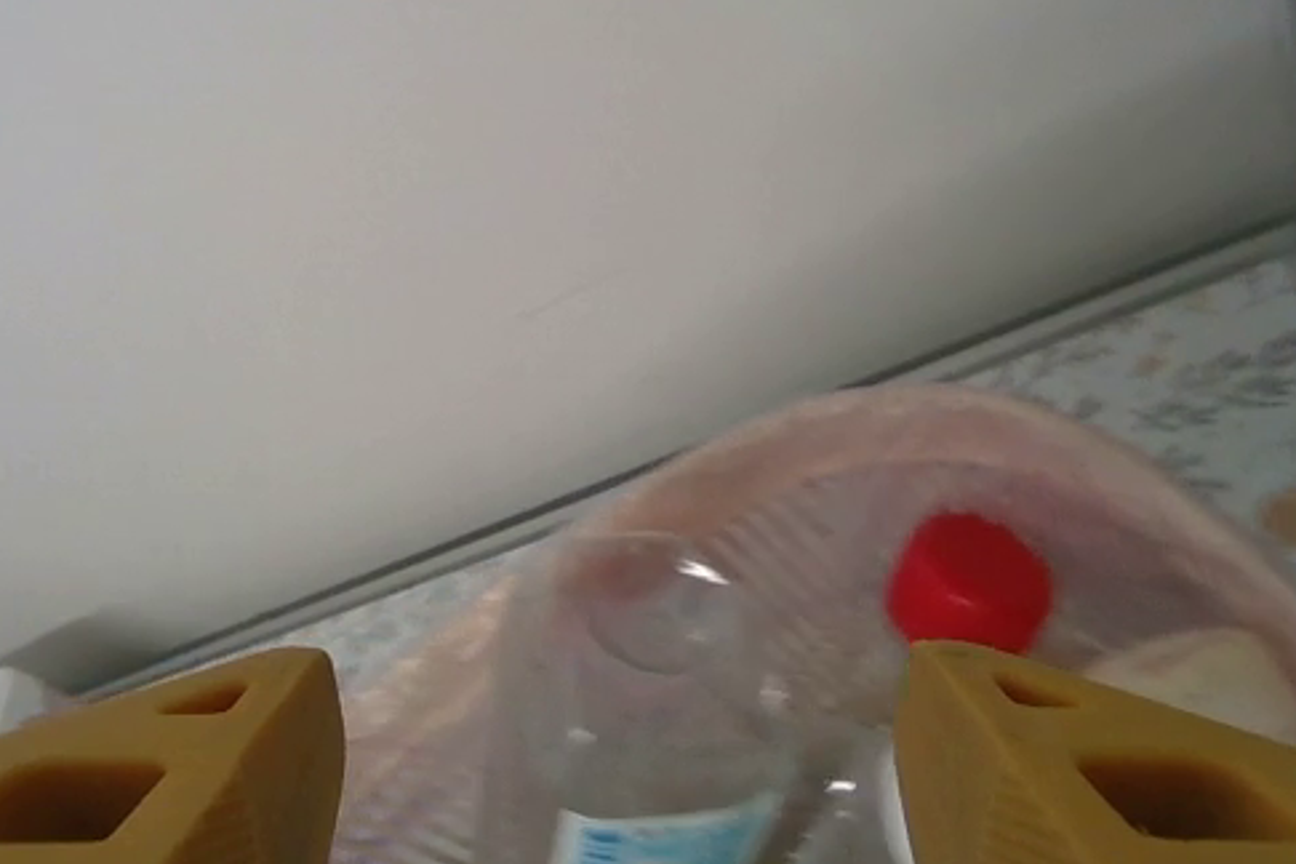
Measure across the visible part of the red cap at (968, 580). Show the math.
Real size ≈ 3.1 cm
Edges: (894, 572), (1050, 589)
Apparent size = sqrt((1050 - 894)^2 + (589 - 572)^2) = 157 px
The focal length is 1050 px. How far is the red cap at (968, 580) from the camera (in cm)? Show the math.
Depth = focal length * real size / apparent size = 1050 * 3.1 / 157 = 20.7 cm
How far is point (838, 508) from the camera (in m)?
0.234
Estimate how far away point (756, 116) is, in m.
0.519
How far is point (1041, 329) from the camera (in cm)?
57.3
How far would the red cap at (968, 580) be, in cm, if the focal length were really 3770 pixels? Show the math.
Depth = focal length * real size / apparent size = 3770 * 3.1 / 157 = 74.4 cm
